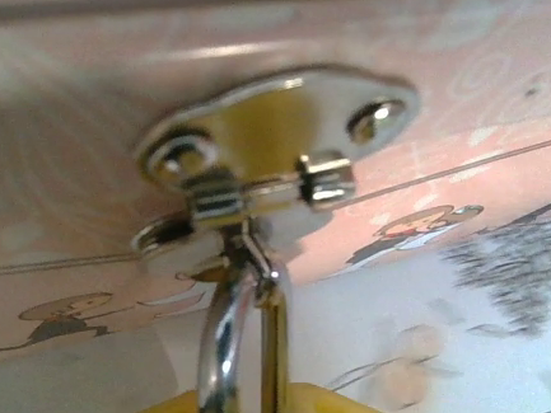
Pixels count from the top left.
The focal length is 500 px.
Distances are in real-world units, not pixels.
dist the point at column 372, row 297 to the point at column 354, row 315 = 7 mm
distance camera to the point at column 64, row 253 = 58 mm
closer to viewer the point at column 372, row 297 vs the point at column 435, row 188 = the point at column 435, row 188
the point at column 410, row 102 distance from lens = 52 mm
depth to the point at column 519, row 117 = 66 mm
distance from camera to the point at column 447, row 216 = 97 mm
